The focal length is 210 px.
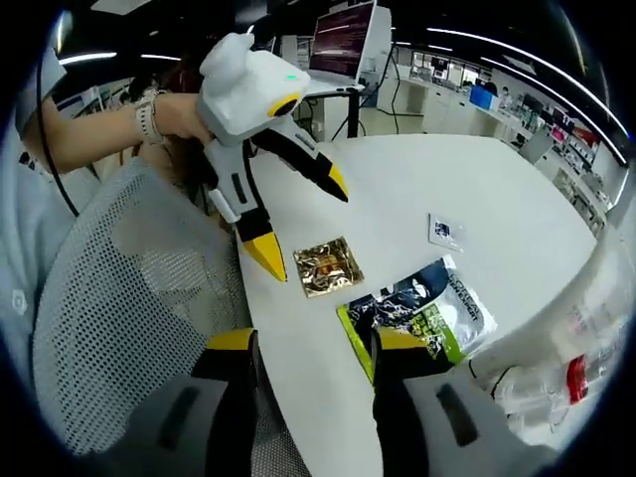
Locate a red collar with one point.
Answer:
[576, 383]

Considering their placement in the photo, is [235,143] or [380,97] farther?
[380,97]

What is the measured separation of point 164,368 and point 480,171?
653mm

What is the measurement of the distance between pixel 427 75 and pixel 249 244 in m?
4.941

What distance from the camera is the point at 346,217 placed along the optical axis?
0.284m

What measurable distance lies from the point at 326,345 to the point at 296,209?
191 millimetres

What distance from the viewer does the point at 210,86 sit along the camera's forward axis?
0.101 m

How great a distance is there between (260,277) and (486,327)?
26.6cm

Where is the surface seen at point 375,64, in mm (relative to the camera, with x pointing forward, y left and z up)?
(2611, -1019, 3029)

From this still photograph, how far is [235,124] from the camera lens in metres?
0.123

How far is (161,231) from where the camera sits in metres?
0.153

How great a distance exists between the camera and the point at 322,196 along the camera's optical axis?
0.315m

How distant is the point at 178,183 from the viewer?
1.239ft

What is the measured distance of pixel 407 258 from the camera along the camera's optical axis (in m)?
0.233

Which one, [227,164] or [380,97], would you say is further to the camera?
[380,97]

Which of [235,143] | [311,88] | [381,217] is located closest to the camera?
[235,143]

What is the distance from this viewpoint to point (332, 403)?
135 millimetres

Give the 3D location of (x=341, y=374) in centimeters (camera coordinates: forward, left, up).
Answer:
(15.4, -2.1, -11.9)
